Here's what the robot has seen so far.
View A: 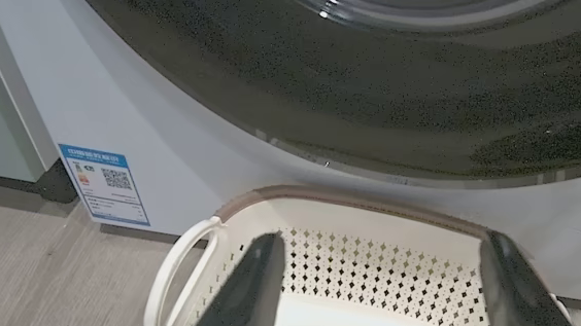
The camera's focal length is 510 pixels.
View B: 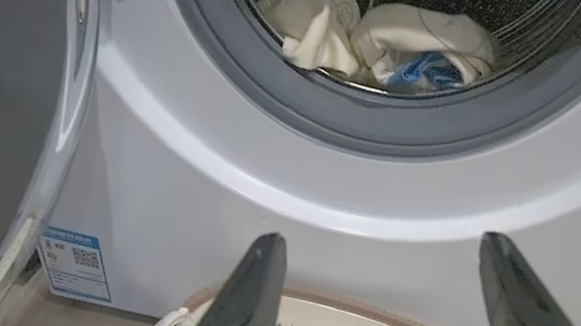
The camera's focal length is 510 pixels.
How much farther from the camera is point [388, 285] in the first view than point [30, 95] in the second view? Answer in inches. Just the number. 9.8
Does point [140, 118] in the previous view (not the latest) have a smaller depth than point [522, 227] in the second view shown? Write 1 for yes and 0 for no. 0
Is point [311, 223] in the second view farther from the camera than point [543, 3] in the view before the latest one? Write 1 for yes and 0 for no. 1
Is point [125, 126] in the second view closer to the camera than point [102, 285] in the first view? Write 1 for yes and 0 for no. 1
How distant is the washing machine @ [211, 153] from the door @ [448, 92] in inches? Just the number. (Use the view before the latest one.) 9.3
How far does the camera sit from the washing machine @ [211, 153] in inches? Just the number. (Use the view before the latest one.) 18.7
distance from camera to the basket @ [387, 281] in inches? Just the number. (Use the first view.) 19.8
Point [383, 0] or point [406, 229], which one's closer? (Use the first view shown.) point [383, 0]
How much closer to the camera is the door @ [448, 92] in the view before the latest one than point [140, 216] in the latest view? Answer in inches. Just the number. 7.1
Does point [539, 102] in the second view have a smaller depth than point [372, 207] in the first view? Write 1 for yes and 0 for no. 1
